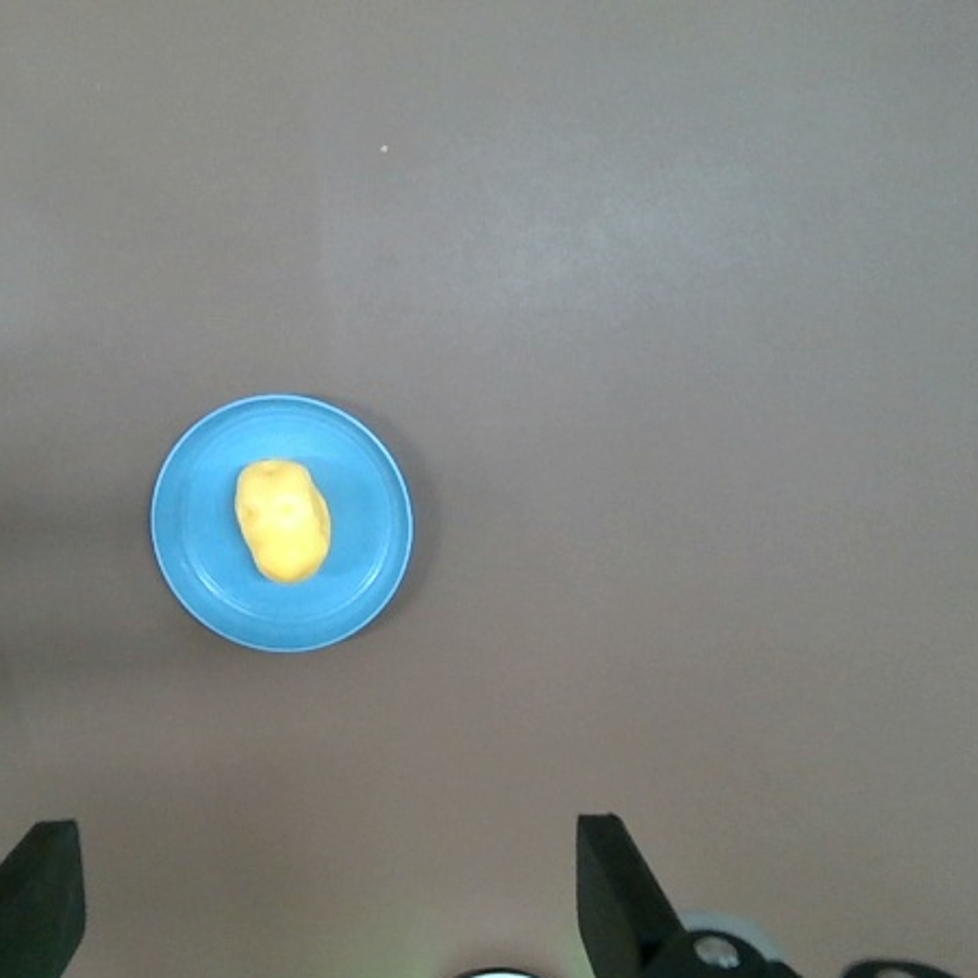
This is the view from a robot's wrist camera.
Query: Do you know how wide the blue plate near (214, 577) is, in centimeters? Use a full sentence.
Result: Side to side, the width of the blue plate near (214, 577) is about 19.6 centimeters.
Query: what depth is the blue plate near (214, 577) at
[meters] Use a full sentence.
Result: Seen from the camera, the blue plate near (214, 577) lies at a depth of 0.649 meters.
